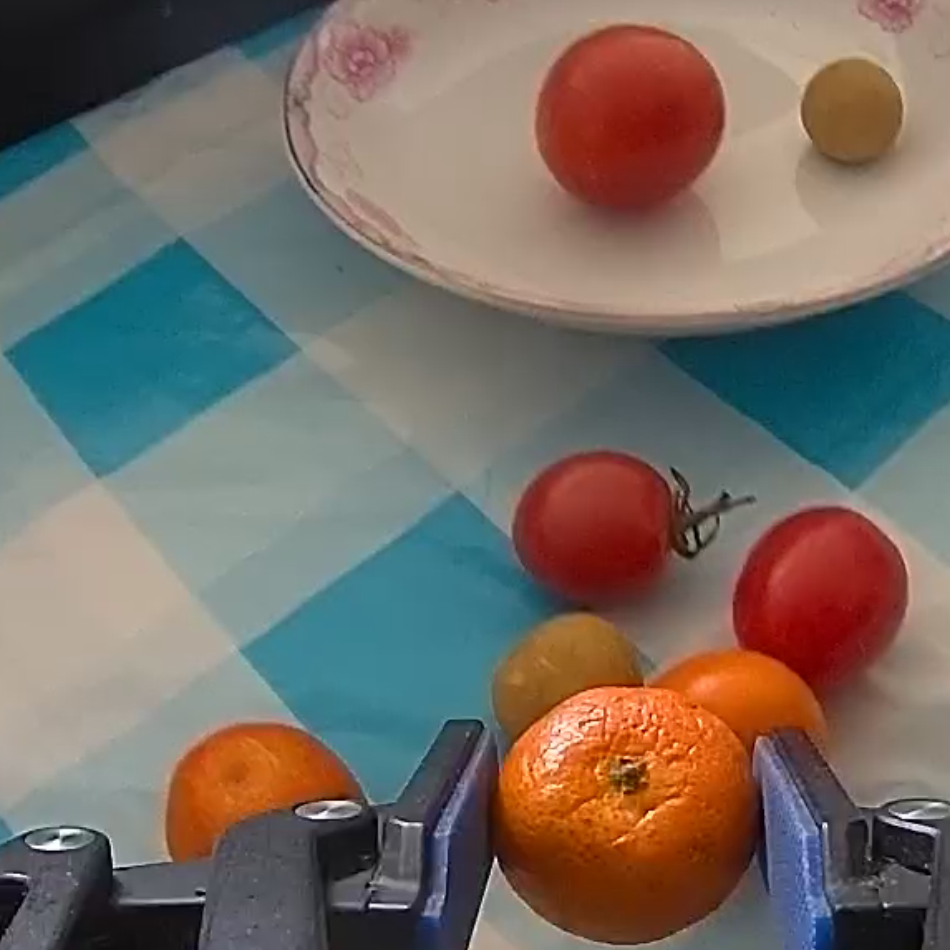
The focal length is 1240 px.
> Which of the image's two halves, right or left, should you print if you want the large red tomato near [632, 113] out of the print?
left
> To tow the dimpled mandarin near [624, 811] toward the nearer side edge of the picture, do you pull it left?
no
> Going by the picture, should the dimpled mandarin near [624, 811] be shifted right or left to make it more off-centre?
right
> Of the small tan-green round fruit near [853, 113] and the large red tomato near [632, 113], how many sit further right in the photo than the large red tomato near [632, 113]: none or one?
one
